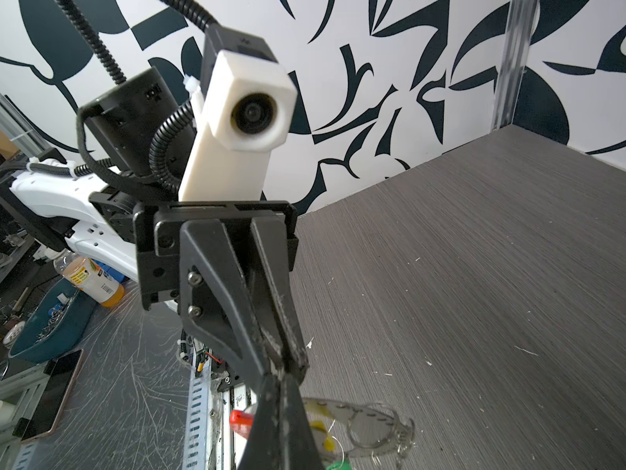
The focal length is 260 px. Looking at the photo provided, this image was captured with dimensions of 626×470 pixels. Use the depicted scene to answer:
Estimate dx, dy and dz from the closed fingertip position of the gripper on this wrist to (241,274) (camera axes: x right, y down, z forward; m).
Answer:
(-0.021, -0.034, 0.030)

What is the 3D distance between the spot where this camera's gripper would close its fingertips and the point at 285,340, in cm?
2.1

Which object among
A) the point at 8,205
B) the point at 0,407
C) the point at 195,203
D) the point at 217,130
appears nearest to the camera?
the point at 217,130

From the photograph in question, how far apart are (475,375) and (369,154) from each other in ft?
1.685

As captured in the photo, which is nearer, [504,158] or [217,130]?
[217,130]

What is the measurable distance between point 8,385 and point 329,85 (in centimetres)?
99.3

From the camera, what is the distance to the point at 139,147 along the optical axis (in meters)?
0.171

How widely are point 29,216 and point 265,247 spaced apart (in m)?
0.407

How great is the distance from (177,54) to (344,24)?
330 mm

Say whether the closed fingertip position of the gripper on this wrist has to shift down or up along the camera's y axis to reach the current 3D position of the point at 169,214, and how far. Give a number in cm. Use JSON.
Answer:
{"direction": "up", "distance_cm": 6.2}

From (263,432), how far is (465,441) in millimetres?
370

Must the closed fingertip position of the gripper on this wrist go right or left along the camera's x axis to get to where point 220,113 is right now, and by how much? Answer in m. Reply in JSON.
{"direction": "left", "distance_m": 0.026}

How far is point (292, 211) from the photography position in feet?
0.604

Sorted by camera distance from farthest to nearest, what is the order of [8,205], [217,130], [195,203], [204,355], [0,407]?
[0,407], [204,355], [8,205], [195,203], [217,130]

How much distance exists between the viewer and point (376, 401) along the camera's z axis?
0.374 metres

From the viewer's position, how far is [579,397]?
0.338 meters

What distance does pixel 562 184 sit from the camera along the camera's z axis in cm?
54.7

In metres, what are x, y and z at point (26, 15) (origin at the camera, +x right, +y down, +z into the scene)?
(-0.474, -0.343, 0.381)

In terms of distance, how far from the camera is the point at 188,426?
15.78 inches

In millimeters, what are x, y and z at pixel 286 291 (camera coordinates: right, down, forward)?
(-14, 26, 127)

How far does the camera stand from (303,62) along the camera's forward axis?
1.810ft

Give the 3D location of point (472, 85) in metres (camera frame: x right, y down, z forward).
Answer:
(0.375, -0.333, 0.690)

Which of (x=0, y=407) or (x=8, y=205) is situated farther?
(x=0, y=407)

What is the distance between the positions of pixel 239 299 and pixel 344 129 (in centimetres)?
62.0

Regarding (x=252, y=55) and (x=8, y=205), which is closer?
(x=252, y=55)

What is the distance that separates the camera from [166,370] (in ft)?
1.565

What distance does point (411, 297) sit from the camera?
18.28 inches
